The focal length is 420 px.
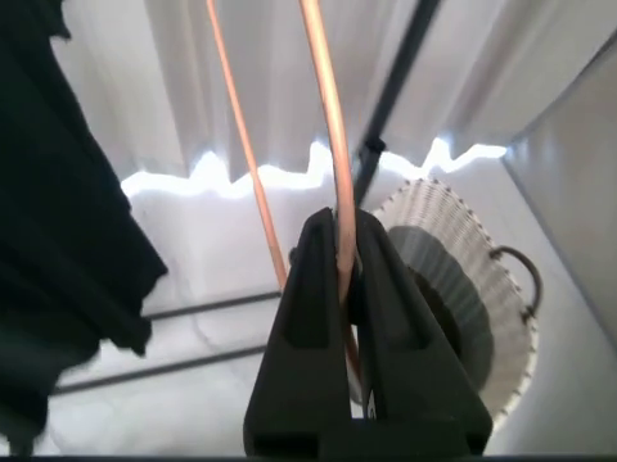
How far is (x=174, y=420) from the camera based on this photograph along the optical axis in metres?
1.02

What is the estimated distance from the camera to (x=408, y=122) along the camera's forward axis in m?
1.31

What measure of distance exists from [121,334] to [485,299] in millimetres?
713

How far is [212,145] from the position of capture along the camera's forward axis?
123.7 centimetres

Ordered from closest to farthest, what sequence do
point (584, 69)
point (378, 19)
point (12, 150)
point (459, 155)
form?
1. point (12, 150)
2. point (378, 19)
3. point (584, 69)
4. point (459, 155)

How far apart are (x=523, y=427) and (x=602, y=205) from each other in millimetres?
689

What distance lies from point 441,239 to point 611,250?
2.106ft

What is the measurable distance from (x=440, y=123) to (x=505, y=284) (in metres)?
0.69

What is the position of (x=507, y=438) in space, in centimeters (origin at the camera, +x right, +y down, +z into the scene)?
(54.1, 56.6, 112.1)

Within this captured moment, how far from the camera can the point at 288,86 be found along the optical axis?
1069mm

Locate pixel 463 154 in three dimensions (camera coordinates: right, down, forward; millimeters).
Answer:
(560, -276, 1508)

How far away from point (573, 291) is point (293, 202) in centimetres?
96.4

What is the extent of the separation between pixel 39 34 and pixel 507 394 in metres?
0.85

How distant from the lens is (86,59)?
87.2cm

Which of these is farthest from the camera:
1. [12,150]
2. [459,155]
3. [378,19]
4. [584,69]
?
[459,155]

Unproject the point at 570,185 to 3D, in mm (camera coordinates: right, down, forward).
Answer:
(840, -146, 1330)

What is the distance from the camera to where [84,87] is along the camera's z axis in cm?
93.1

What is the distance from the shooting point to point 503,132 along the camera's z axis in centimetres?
146.2

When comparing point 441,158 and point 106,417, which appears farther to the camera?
point 441,158

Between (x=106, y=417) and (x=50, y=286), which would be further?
(x=106, y=417)

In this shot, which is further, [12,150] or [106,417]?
[106,417]

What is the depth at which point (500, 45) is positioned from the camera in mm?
1101

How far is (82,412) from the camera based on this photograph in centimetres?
99.7
